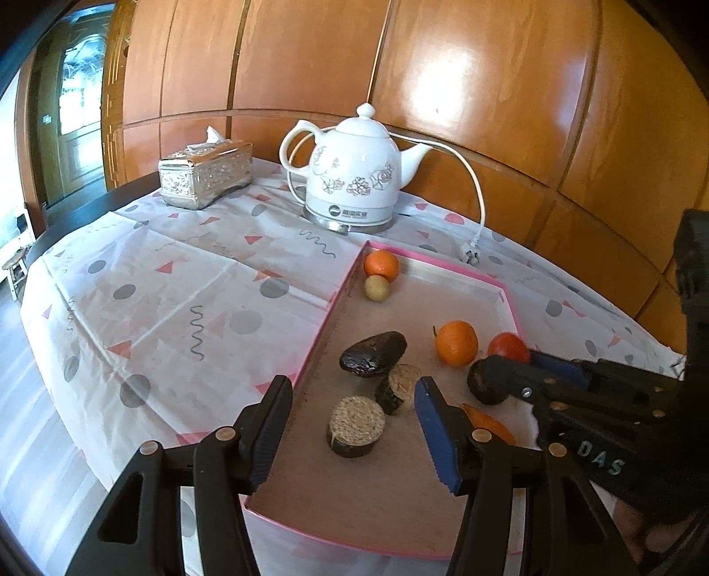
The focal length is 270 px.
the spot at pixel (x=274, y=349) or the spot at pixel (x=526, y=105) nearer camera = The spot at pixel (x=274, y=349).
nearer to lens (the spot at pixel (x=429, y=417) / the spot at pixel (x=225, y=244)) = The spot at pixel (x=429, y=417).
the spot at pixel (x=481, y=270) range from camera = 38 cm.
the spot at pixel (x=469, y=256) camera depth = 38 cm.
the spot at pixel (x=568, y=189) distance to camera = 35 cm.
3D distance between the spot at pixel (x=526, y=105) and the spot at pixel (x=568, y=189) = 17 cm.
